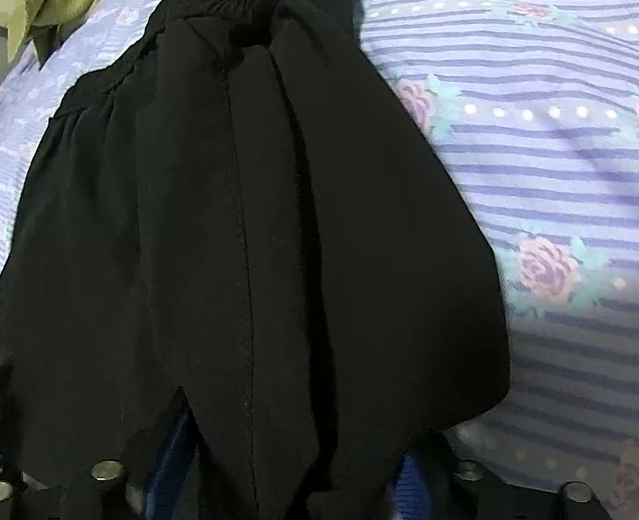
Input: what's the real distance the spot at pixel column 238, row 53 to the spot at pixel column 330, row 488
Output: 155 mm
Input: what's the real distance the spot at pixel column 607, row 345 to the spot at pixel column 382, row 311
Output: 59 mm
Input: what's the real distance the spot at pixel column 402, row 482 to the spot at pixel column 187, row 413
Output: 60 mm
